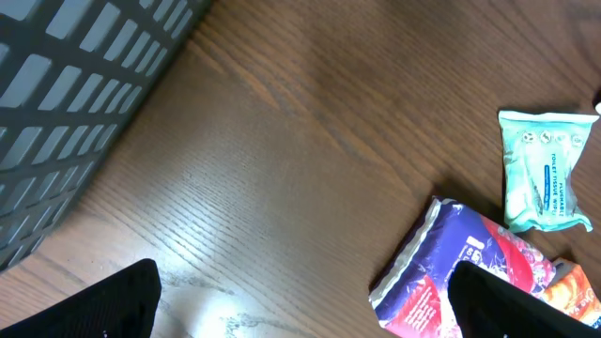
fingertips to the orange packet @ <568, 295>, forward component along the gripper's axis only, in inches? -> About 5.9 inches
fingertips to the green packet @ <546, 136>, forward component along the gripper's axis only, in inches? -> About 8.1 inches
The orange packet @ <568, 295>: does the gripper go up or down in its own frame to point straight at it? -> Down
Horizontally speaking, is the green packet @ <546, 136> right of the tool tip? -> Yes
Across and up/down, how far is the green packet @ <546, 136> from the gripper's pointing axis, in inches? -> 9.3 inches to the right, then 1.1 inches down
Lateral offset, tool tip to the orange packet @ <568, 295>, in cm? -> 27.0 centimetres to the right
